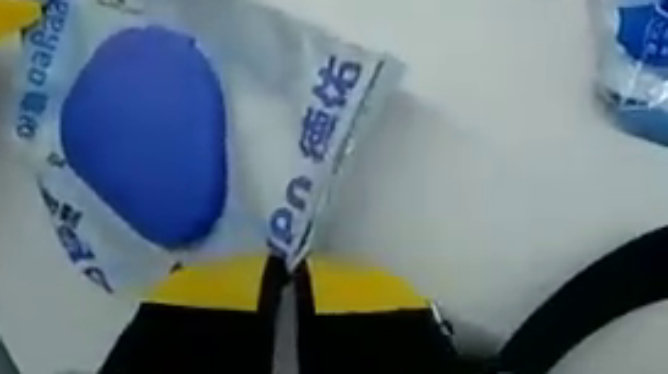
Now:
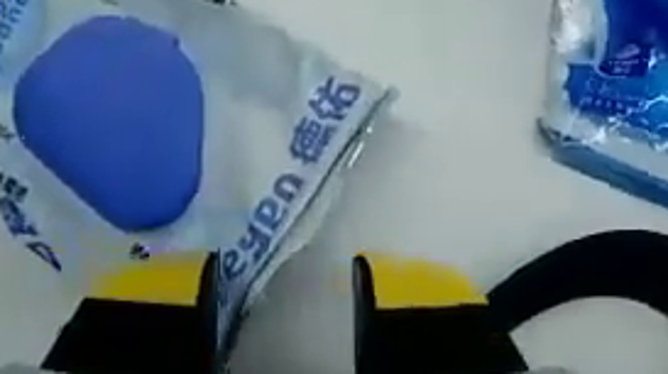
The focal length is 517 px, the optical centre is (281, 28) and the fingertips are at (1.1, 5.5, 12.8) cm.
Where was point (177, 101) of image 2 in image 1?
[198, 105]
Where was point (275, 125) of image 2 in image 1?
[283, 121]
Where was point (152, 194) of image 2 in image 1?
[183, 208]
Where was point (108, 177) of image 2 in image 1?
[143, 193]
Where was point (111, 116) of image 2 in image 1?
[135, 134]
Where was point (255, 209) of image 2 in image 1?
[271, 219]
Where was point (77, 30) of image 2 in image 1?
[106, 46]
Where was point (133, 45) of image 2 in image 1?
[155, 52]
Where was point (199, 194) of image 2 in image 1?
[226, 207]
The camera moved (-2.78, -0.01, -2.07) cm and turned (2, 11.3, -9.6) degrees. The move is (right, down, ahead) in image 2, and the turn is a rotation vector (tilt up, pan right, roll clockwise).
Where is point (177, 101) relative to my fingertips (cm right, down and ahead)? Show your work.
In image 1: (198, 105)
Lens distortion: small
Without the rotation = (198, 105) rotated by (-2, -11.3, 9.6) degrees = (74, 104)
Disparity in x = 74 - 177 = -103 px
Pixels from centre = 74 - 281 = -207 px
Depth = (focal length · move right - pixels from centre · move ahead) / disparity = (517 · (-2.78) - (-207) · (-2.07)) / (-103) = (-1437.26 - 428.49) / (-103) = -1865.75 / (-103) = 18.1 cm
Right of the camera = (x - centre x) · depth / focal length = (177 - 281) · 18.1 / 517 = -3.6 cm
Down from the camera = (y - centre y) · depth / focal length = (101 - 28) · 18.1 / 517 = 2.6 cm
From the fingertips = (right, down, depth) - fingertips = (-3.6, 2.6, 18.1) - (1.1, 5.5, 12.8) = (-4.7, -2.9, 5.3) cm
Between the fingers? no
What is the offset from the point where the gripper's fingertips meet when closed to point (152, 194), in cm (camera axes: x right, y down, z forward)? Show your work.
In image 1: (183, 208)
Lens distortion: small
Without the rotation = (183, 208) rotated by (-2, -11.3, 9.6) degrees = (37, 212)
Disparity in x = 37 - 152 = -115 px
Pixels from centre = 37 - 281 = -244 px
Depth = (focal length · move right - pixels from centre · move ahead) / disparity = (517 · (-2.78) - (-244) · (-2.07)) / (-115) = (-1437.26 - 505.08) / (-115) = -1942.34 / (-115) = 16.9 cm
Right of the camera ≈ -4.5 cm
Down from the camera ≈ 5.8 cm
From the fingertips = (right, down, depth) - fingertips = (-4.5, 5.8, 16.9) - (1.1, 5.5, 12.8) = (-5.6, 0.3, 4.1) cm
Between the fingers? no
